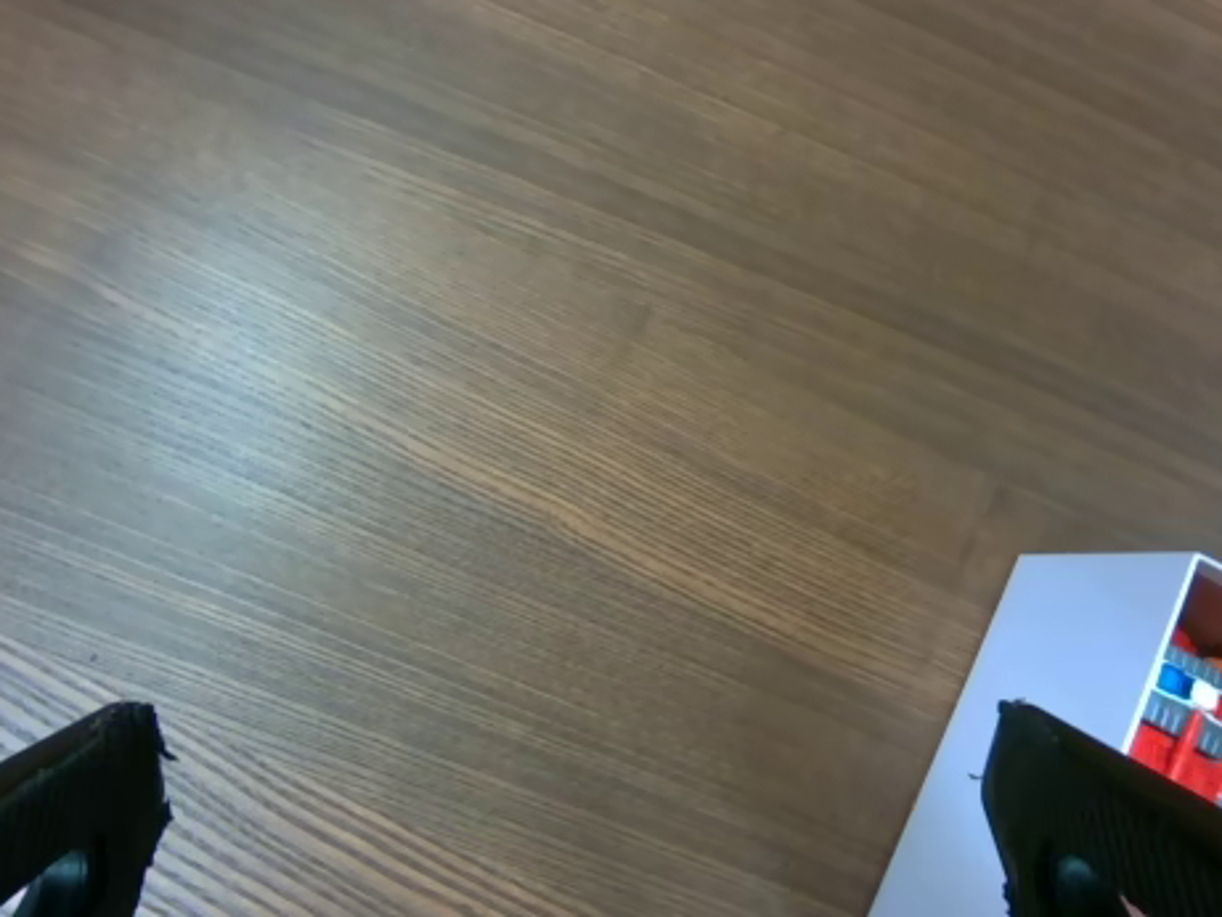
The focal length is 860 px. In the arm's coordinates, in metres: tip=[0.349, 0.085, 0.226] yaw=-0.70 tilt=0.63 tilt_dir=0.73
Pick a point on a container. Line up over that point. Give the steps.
Container: at (1056, 679)
Spot straight below the gripper: (509, 630)
Offset right in the picture ~ 0.188 m
Offset up in the picture ~ -0.013 m
Picture right, in the arm's axes = (cos(yaw), sin(yaw)) = (cos(-0.70), sin(-0.70)) = (0.765, -0.644)
Picture up, in the arm's axes = (-sin(yaw), cos(yaw)) = (0.644, 0.765)
Move = offset right * picture right + offset up * picture up = 0.188 * (0.765, -0.644) + (-0.013) * (0.644, 0.765) = (0.135, -0.131) m
New position = tip + move = (0.349, 0.085) + (0.135, -0.131) = (0.484, -0.046) m
Distance to move = sqrt(0.135**2 + (-0.131)**2) = 0.188 m
Lined up before the move (within 0.02 m)? 0.188 >= 0.02, so no
